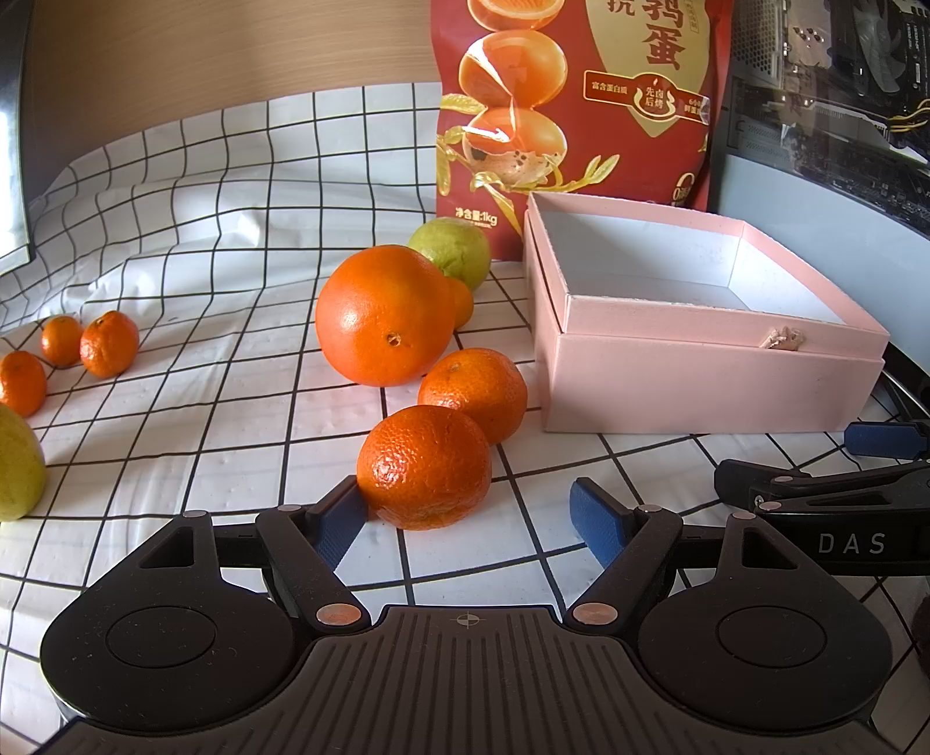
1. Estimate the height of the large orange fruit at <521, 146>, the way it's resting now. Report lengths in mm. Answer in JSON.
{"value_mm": 124}
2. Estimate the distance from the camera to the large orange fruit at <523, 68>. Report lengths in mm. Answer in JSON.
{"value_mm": 266}
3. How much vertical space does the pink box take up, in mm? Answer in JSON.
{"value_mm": 66}
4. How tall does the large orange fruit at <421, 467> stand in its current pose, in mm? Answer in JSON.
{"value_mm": 44}
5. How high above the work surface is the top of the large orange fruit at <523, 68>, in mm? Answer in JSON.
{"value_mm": 190}
